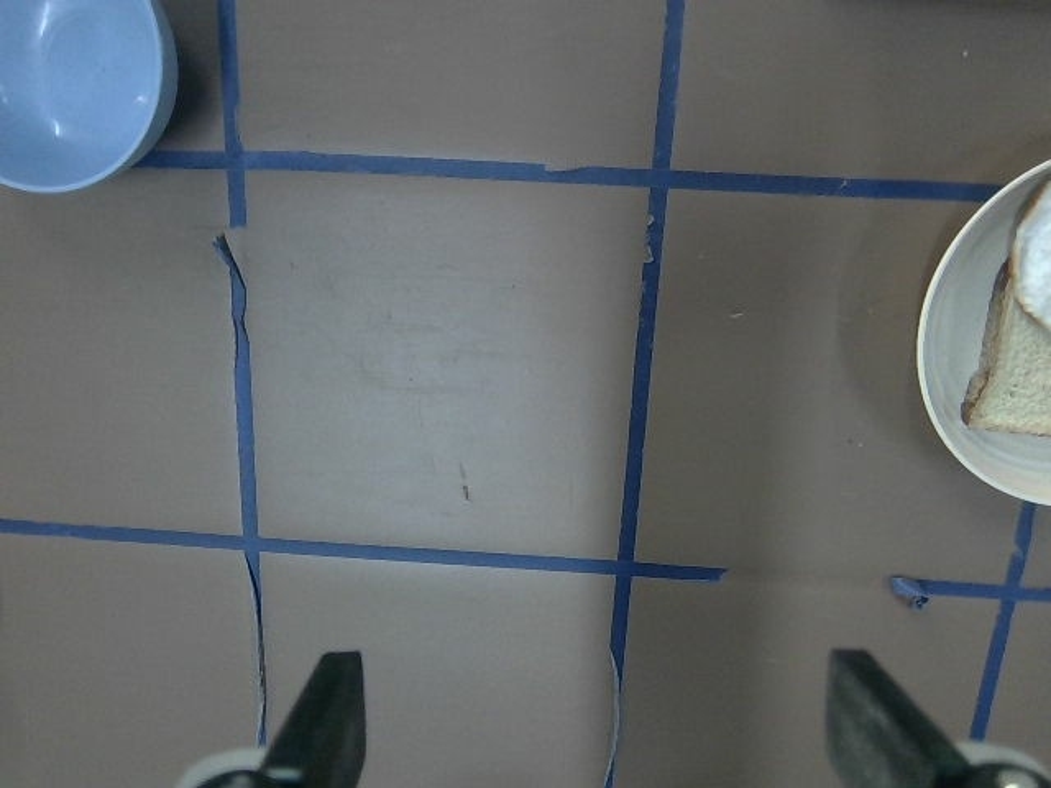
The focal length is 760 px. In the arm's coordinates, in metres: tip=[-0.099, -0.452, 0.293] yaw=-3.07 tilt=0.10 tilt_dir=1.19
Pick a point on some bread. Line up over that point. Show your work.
Bread: pixel (1009, 389)
Where the gripper would land: (575, 391)
Error right in the picture ~ 0.240 m
Error up in the picture ~ 0.001 m
Picture right, in the arm's axes = (cos(yaw), sin(yaw)) = (cos(-3.07), sin(-3.07)) = (-0.997, -0.072)
Picture up, in the arm's axes = (-sin(yaw), cos(yaw)) = (0.072, -0.997)
Move = error right * picture right + error up * picture up = 0.240 * (-0.997, -0.072) + 0.001 * (0.072, -0.997) = (-0.239, -0.018) m
New position = tip + move = (-0.099, -0.452) + (-0.239, -0.018) = (-0.338, -0.470) m
Distance to move = sqrt((-0.239)**2 + (-0.018)**2) = 0.240 m
Lined up before the move (within 0.02 m)? 0.240 >= 0.02, so no
